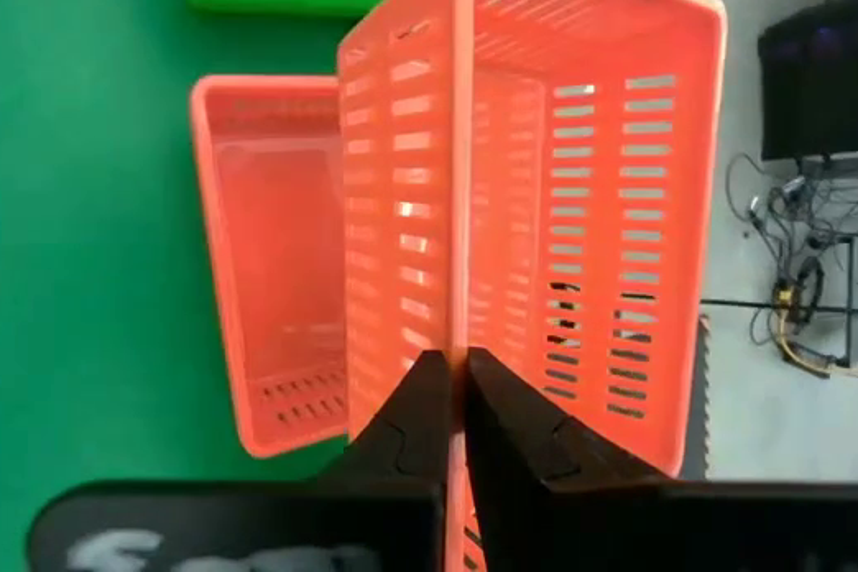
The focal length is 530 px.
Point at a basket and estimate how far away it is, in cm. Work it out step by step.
Position in the image: (262, 117)
Edges: (262, 78), (285, 450)
Size in the image = sqrt((285 - 262)^2 + (450 - 78)^2) = 373 px
Physical size ≈ 14.9 cm
Depth = focal length * physical size / size in the image = 530 * 14.9 / 373 = 21.2 cm
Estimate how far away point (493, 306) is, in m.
0.199
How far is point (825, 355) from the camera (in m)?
2.075
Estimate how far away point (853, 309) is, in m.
1.989
